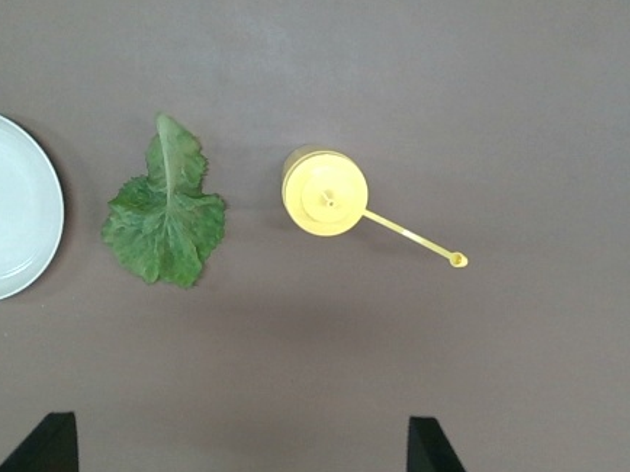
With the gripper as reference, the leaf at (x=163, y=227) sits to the left.
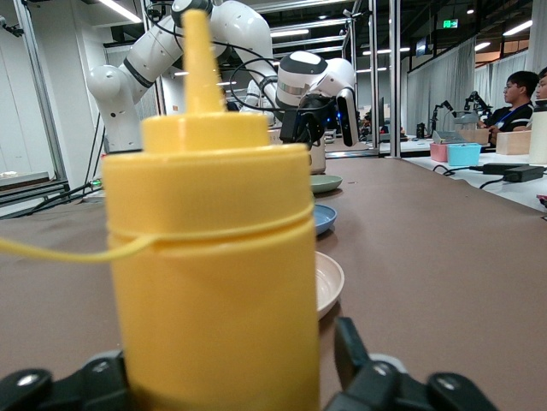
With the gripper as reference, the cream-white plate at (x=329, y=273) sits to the right.
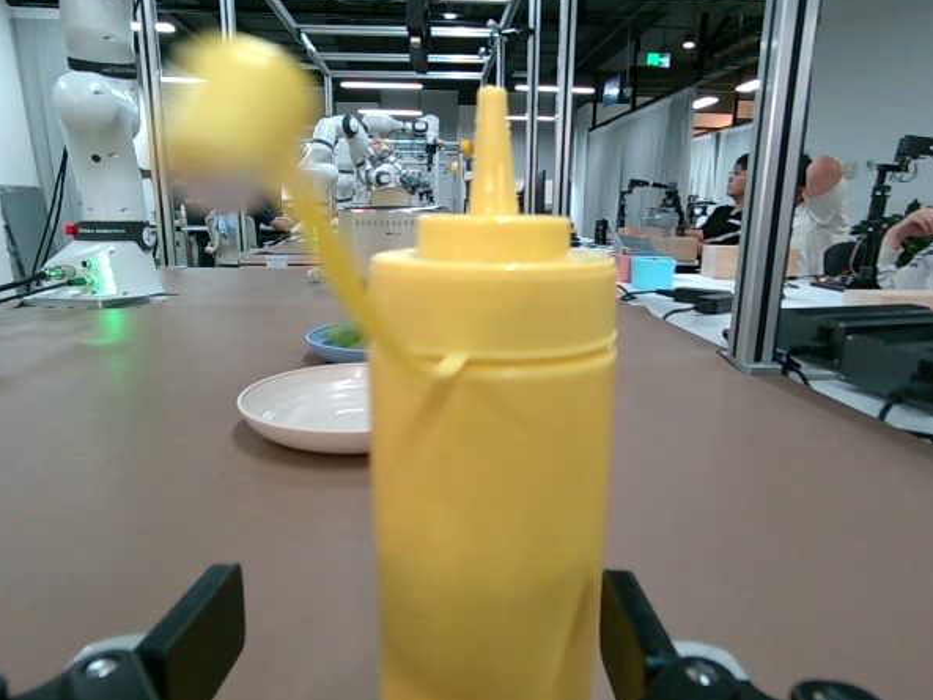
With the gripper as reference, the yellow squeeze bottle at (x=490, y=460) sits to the right.
